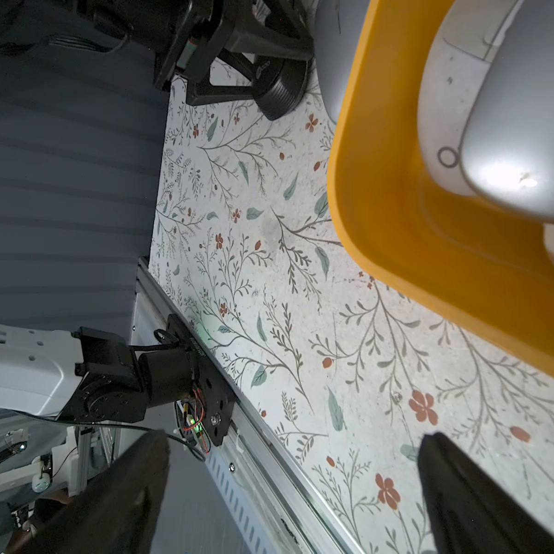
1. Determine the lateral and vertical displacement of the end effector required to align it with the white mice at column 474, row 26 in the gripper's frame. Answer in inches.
You'd move 2.9 inches right and 4.6 inches up.
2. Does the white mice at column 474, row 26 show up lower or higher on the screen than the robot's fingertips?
The white mice at column 474, row 26 is higher in the photo.
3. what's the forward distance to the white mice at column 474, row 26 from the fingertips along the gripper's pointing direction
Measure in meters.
About 0.098 meters, forward only.
